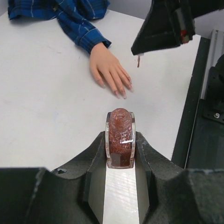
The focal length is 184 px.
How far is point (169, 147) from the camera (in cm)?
44.0
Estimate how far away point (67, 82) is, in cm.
51.9
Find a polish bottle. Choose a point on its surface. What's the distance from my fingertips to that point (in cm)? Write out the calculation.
Where the fingertips would meet: pixel (121, 136), depth ≈ 14.9 cm
Polish bottle: pixel (121, 137), depth ≈ 12.5 cm
Forward = object depth − fingertip depth = 12.5 − 14.9 = -2.4 cm
Right of the fingertips ≈ 0.0 cm
Down from the fingertips ≈ -0.2 cm
Total distance = √(forward² + right² + down²) = √((-2.4)² + 0.0² + (-0.2)²) = 2.4 cm
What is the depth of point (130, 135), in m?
0.126
